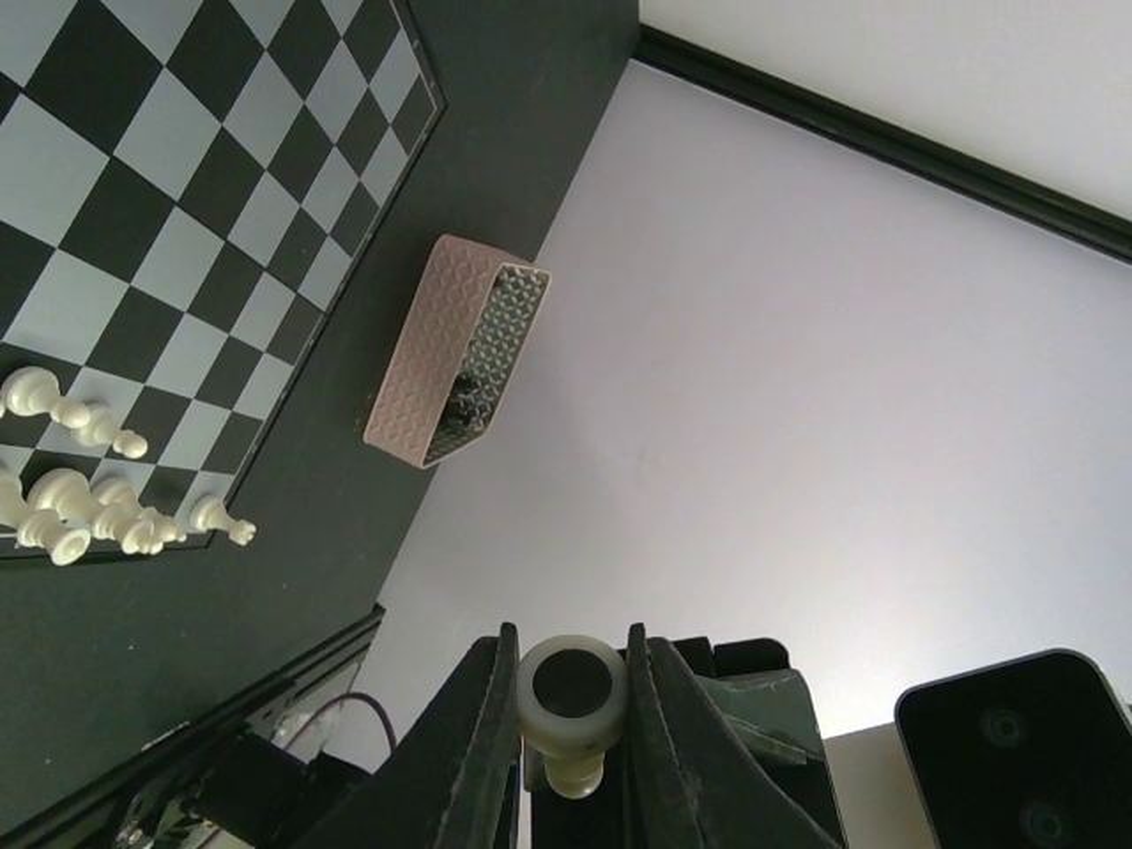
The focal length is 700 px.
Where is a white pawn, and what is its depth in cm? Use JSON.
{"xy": [209, 517], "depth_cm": 33.7}
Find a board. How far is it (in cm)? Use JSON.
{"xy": [206, 154], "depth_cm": 24.1}
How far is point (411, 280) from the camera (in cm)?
48.9
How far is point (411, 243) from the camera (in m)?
0.458
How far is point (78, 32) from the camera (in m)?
0.183
